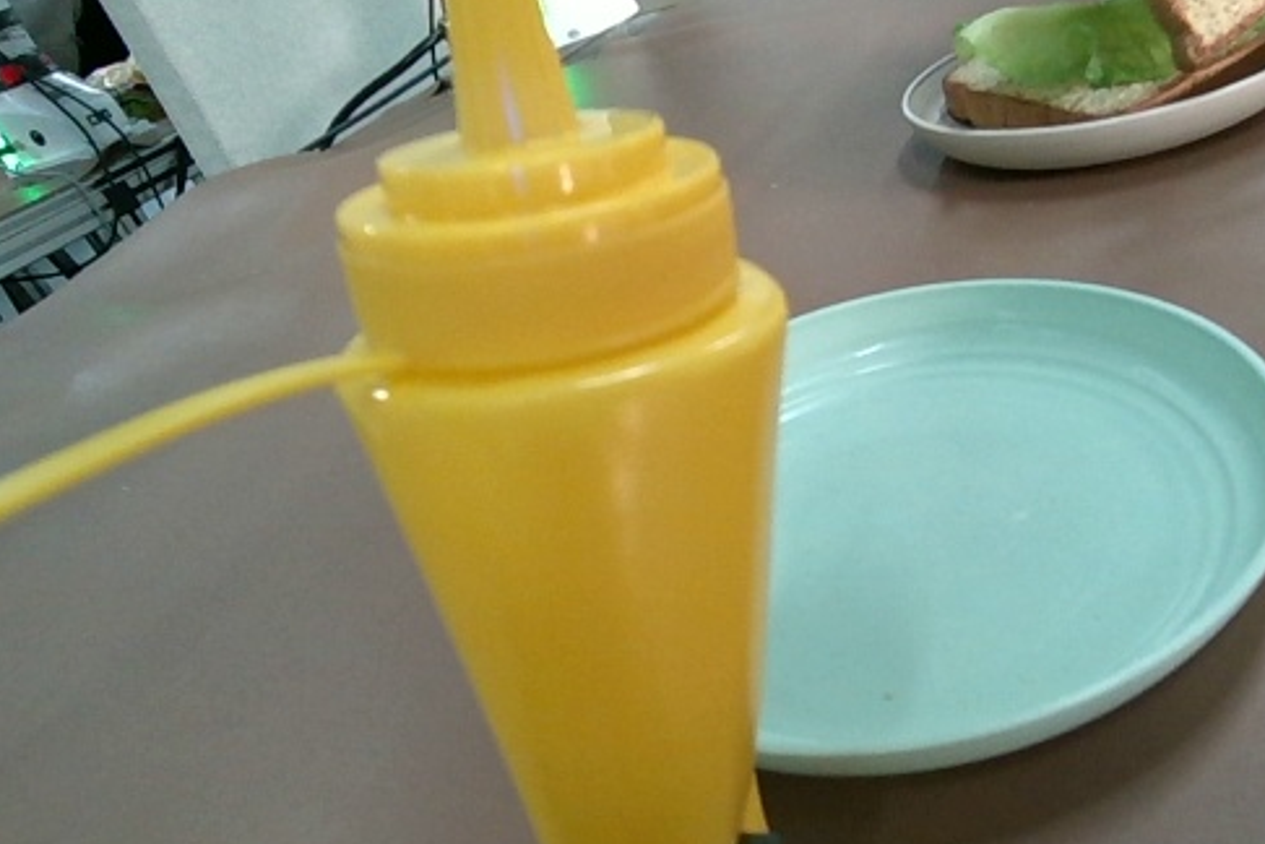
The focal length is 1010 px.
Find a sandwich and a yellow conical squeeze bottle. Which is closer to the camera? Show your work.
Sandwich: pixel (1183, 27), depth ~ 39.4 cm
Yellow conical squeeze bottle: pixel (571, 425), depth ~ 7.6 cm
Compare the depths: 7.6 < 39.4
Closer: yellow conical squeeze bottle
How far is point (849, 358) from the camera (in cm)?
34.1
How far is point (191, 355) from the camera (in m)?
0.587
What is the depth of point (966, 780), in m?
0.214
